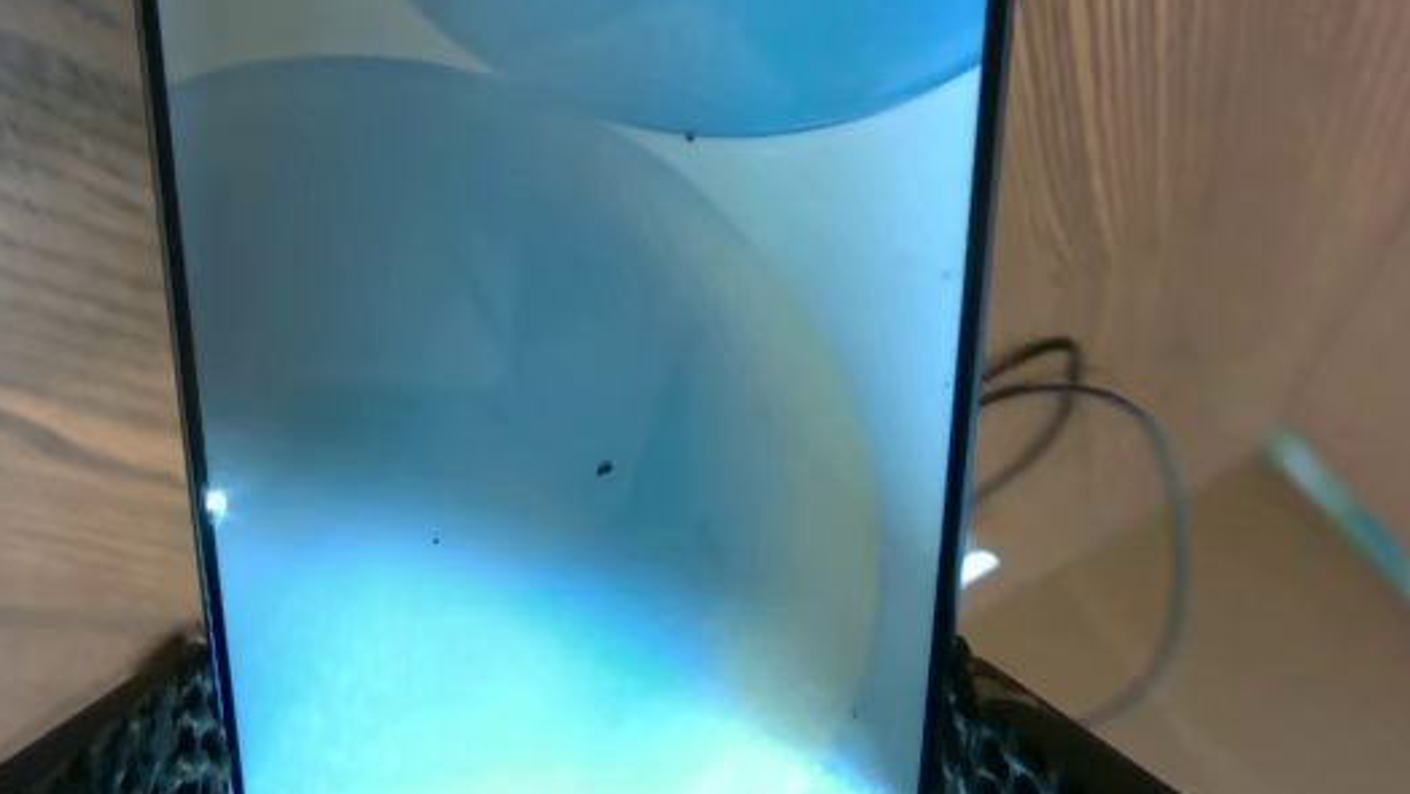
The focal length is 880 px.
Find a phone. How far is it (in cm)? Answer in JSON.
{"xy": [571, 440], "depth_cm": 8.3}
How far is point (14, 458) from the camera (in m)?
0.18
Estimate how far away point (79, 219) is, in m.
0.14
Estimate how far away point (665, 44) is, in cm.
7.6
